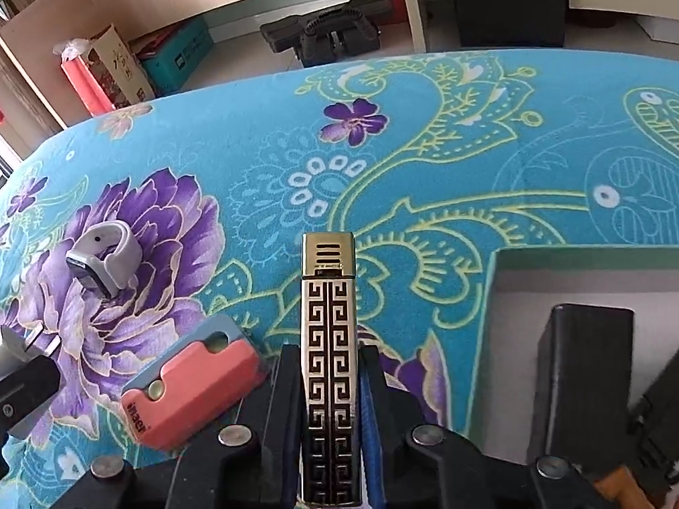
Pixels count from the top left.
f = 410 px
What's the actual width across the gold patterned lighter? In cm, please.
1.4 cm

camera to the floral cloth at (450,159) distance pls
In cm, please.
21.3 cm

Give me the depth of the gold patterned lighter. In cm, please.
11.3 cm

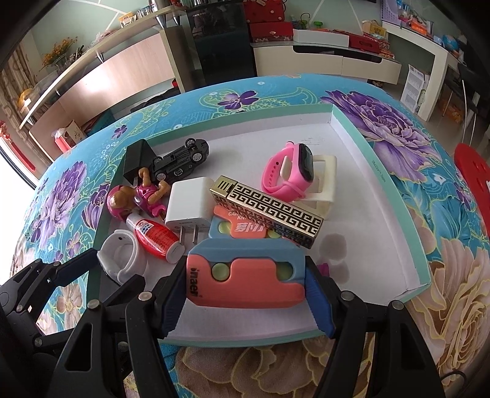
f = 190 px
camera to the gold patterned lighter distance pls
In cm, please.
11.1 cm

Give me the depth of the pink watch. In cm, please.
12.9 cm

